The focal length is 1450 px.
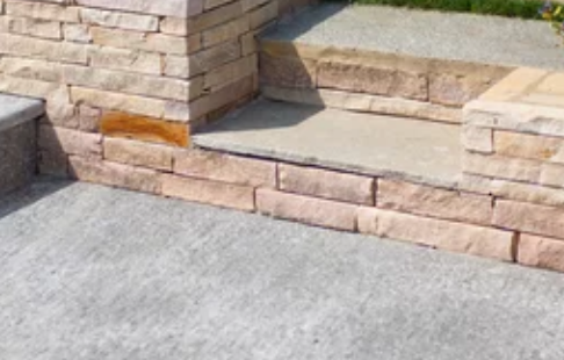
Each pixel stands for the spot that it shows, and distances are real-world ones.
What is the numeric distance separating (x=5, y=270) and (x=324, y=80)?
1139mm

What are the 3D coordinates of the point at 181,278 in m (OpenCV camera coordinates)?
(-0.25, 0.24, 3.57)

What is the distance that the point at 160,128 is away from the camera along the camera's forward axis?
13.3 ft

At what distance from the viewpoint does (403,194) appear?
3.72 meters

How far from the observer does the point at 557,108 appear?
3.48 metres

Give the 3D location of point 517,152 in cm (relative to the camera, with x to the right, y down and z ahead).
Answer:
(56, -7, 348)

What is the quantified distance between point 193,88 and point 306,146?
363 mm

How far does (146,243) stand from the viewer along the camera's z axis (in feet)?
12.5

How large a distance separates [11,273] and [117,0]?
85cm

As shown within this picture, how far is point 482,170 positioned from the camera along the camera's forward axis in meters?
3.55

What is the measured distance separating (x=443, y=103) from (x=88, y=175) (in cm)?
106

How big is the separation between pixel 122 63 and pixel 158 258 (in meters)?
0.65

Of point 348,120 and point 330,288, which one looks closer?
point 330,288

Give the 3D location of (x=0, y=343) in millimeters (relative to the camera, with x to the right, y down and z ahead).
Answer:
(-635, 368, 3278)

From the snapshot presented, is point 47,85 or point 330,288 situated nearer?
point 330,288

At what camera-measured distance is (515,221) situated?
3566 millimetres

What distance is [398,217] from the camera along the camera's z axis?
3.75m

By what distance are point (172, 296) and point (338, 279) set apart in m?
0.41

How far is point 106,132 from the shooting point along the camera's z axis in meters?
4.17

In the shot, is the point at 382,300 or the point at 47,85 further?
the point at 47,85

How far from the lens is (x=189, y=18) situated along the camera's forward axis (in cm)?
391
